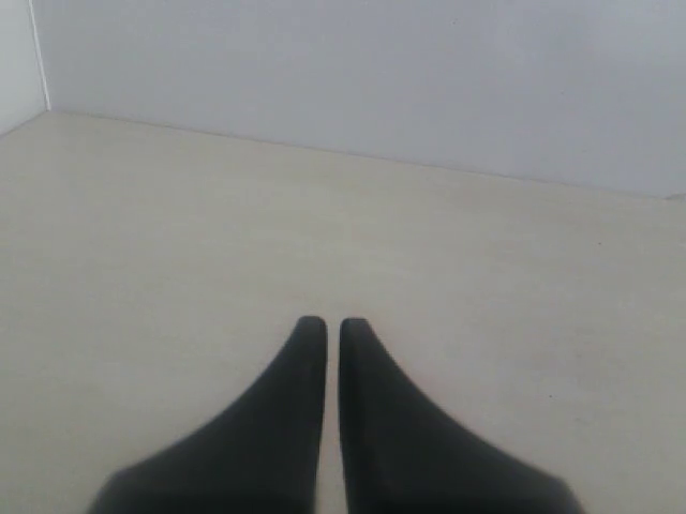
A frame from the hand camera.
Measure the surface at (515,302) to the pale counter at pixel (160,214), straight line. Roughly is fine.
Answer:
34 cm or so.
